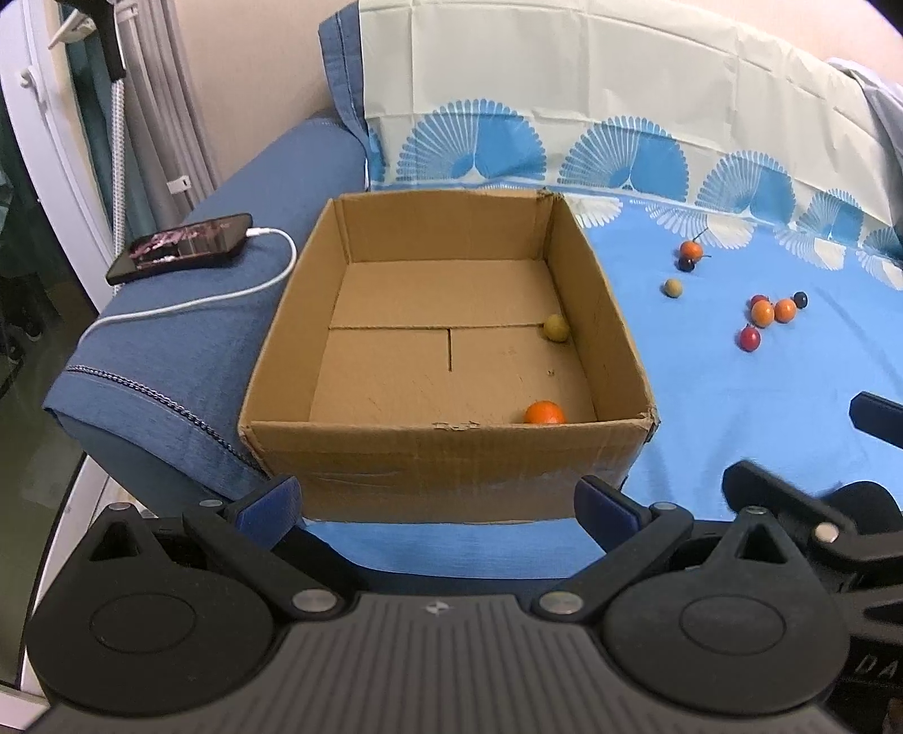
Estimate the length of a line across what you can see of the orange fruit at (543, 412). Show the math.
True size: about 3.1 cm
Opposite edges: (525, 412), (562, 412)
Apparent size = 562 - 525 = 37 px
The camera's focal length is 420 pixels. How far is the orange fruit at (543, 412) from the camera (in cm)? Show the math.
Depth = focal length * true size / apparent size = 420 * 3.1 / 37 = 35.2 cm
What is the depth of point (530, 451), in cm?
26.6
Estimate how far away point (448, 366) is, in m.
0.429
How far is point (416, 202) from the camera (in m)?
0.485
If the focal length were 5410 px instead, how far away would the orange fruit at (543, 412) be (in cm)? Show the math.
Depth = focal length * true size / apparent size = 5410 * 3.1 / 37 = 453.3 cm
